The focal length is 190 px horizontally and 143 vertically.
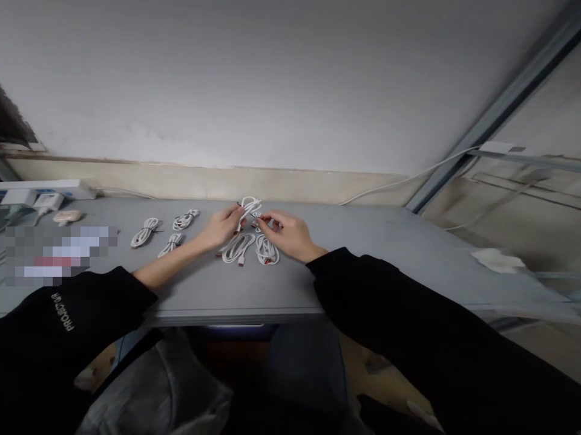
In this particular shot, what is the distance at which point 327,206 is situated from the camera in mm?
651

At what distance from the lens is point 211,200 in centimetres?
53.3

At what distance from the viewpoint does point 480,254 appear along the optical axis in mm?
502

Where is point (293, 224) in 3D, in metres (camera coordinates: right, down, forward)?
(0.002, 0.014, 0.299)

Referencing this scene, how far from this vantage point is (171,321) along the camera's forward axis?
0.219 m

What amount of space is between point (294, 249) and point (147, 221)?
1.028 feet

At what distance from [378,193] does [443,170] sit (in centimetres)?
16.0

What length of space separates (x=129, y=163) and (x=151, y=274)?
1.385 feet

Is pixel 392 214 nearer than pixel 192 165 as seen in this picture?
No

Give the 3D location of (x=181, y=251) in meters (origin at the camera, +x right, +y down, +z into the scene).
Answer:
(-0.144, 0.060, 0.228)

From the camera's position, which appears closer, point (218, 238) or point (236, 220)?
point (218, 238)

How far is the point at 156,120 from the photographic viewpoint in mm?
375

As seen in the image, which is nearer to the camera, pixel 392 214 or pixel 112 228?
pixel 112 228

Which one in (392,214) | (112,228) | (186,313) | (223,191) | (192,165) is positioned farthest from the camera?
(392,214)

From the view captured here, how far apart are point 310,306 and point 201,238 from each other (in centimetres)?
19.9

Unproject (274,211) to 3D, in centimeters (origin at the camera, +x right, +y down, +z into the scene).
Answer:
(-2.9, -1.3, 31.8)

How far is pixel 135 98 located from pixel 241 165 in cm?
28.5

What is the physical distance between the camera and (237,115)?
422 mm

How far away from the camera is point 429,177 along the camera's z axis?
0.639 m

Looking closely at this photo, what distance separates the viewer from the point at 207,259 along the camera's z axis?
307 millimetres

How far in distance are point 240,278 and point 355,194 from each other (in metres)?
0.490

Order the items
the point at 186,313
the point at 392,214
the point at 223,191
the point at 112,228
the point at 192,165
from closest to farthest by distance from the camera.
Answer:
the point at 186,313
the point at 112,228
the point at 192,165
the point at 223,191
the point at 392,214

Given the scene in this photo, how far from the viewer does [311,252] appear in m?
0.308
